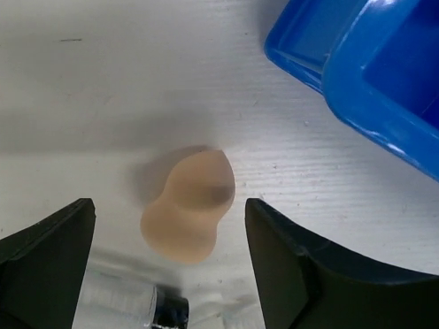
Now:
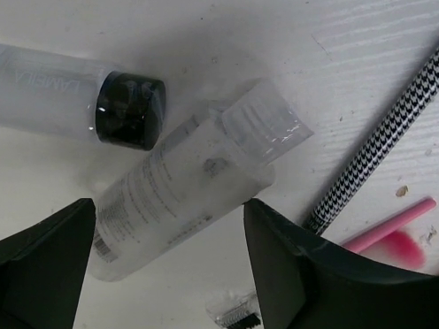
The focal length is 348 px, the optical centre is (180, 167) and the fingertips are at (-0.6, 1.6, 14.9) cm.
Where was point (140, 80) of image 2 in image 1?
[178, 308]
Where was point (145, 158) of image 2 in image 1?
out of view
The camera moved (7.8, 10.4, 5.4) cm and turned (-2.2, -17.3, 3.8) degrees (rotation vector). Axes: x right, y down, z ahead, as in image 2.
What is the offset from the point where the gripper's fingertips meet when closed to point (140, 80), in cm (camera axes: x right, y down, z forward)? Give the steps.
Same point in image 1: (178, 308)
Lens distortion: small
Without the rotation = (178, 308) rotated by (2.2, 17.3, -3.8) degrees = (295, 295)
Parallax in y = 295 − 80 = 215 px
Pixels from centre = 295 − 167 = 128 px
Depth = (focal length × move down − pixels from centre × move ahead) / parallax = (348 × 10.4 − 128 × 5.4) / 215 = (3619.2 − 691.2) / 215 = 2928 / 215 = 13.6 cm
Right of the camera = (x − centre x) × depth / focal length = (140 − 180) × 13.6 / 348 = -1.6 cm
Down from the camera = (y − centre y) × depth / focal length = (80 − 167) × 13.6 / 348 = -3.4 cm
Offset = (right, down, depth) − fingertips = (-1.6, -3.4, 13.6) − (-0.6, 1.6, 14.9) = (-1.0, -5.0, -1.3) cm
Would closing now pinch that exact spot? no
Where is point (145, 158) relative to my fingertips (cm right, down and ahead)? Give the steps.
Same point in image 1: out of view, so can't triangulate
Depth by eye ≈ 14.6 cm
Right of the camera = (x − centre x) × depth / focal length = (145 − 180) × 14.6 / 348 = -1.5 cm
Down from the camera = (y − centre y) × depth / focal length = (158 − 167) × 14.6 / 348 = -0.4 cm
Offset = (right, down, depth) − fingertips = (-1.5, -0.4, 14.6) − (-0.6, 1.6, 14.9) = (-0.9, -2.0, -0.3) cm
Would closing now pinch that exact spot? maybe
